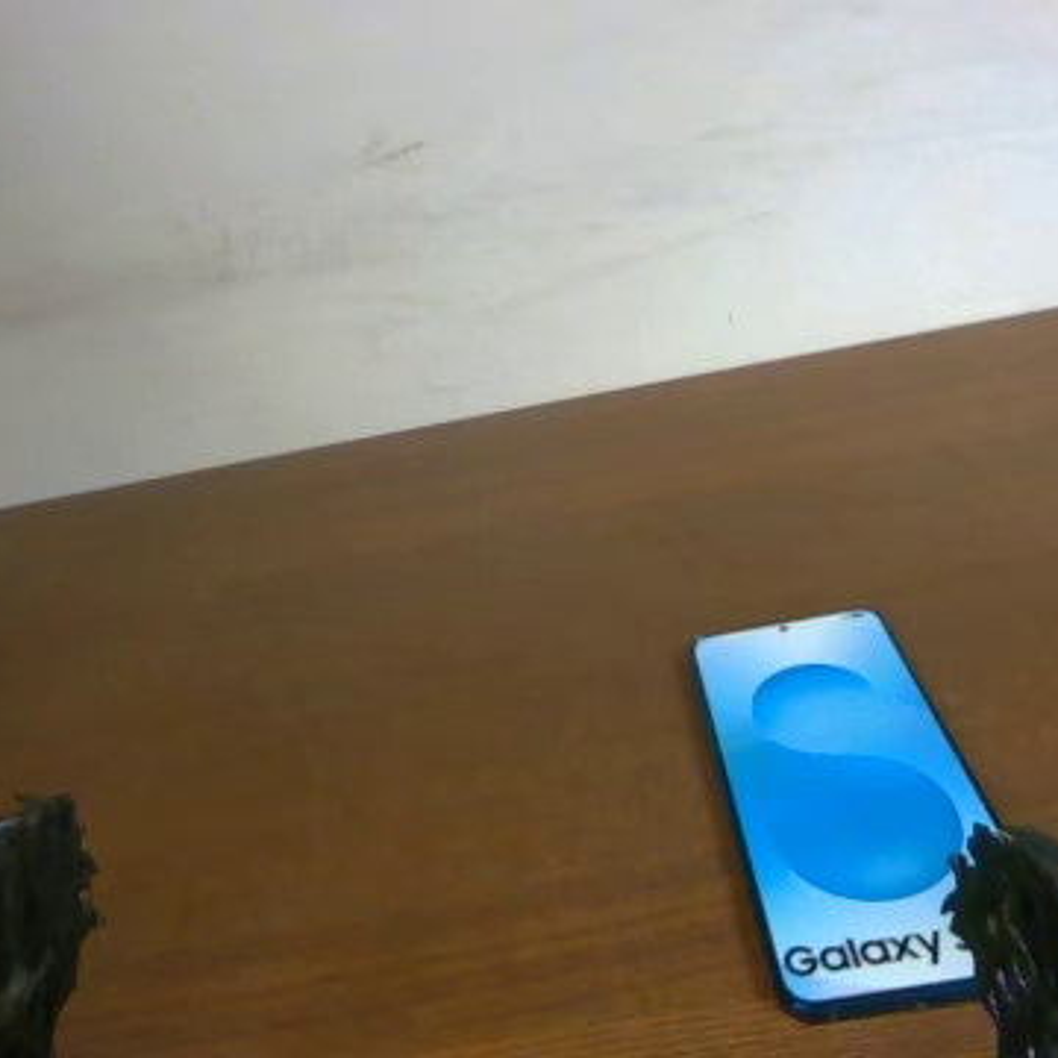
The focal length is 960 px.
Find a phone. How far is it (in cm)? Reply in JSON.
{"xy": [856, 803], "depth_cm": 29.8}
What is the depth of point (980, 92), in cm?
54.3
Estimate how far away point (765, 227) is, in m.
0.577
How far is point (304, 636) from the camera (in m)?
0.447
